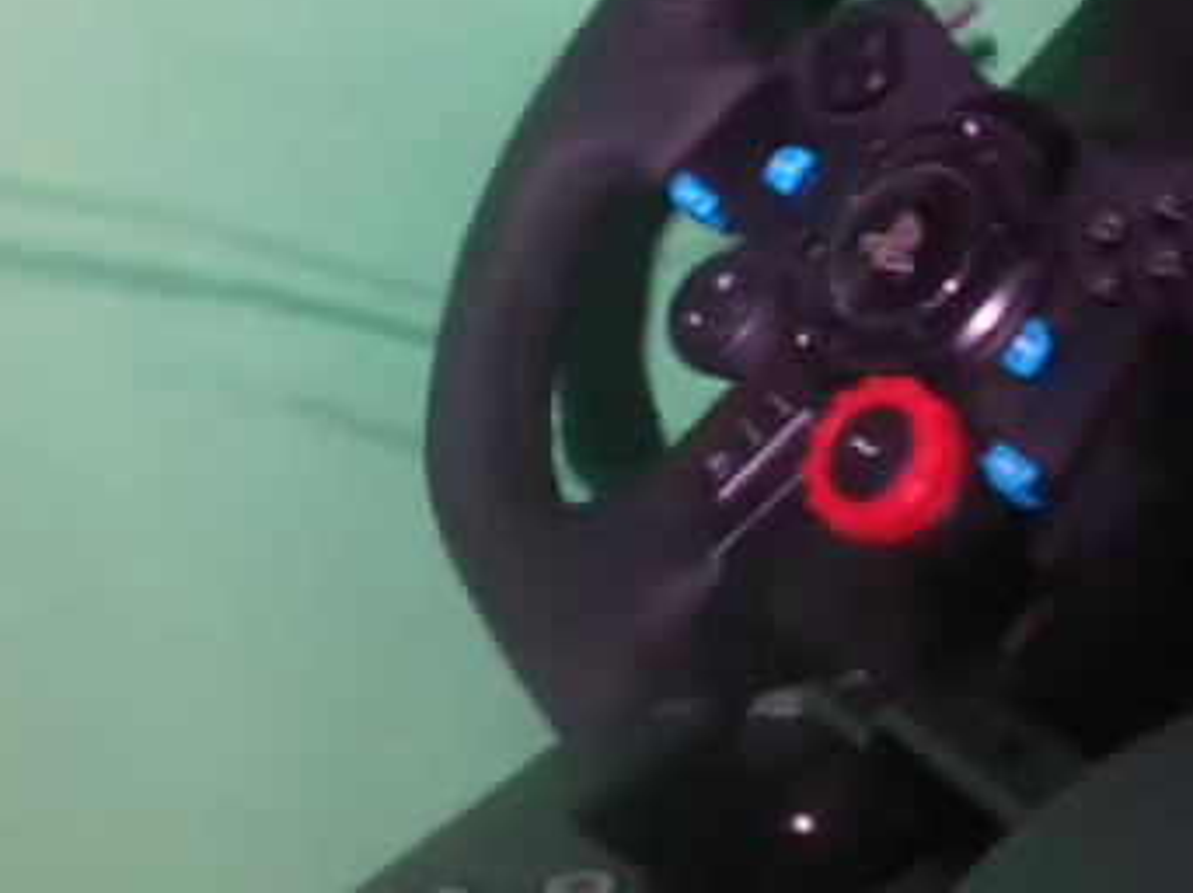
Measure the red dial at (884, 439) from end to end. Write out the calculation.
True size ≈ 3.5 cm
Edge pixels: (884, 378), (884, 542)
Size in the image = 542 - 378 = 164 px
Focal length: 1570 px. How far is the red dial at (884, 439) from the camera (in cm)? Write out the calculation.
Depth = focal length × true size / size in the image = 1570 × 3.5 / 164 = 33.5 cm
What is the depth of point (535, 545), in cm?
36.8
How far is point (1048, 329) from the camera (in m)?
0.320
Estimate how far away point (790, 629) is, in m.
0.343
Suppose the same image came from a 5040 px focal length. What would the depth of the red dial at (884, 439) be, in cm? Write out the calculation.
Depth = focal length × true size / size in the image = 5040 × 3.5 / 164 = 107.6 cm
